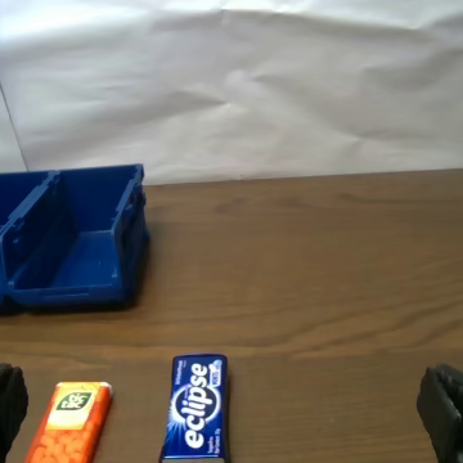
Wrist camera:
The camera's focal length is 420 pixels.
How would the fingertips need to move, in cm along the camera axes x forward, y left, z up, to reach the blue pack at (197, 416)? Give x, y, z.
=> (15.9, 1.9, -8.0)
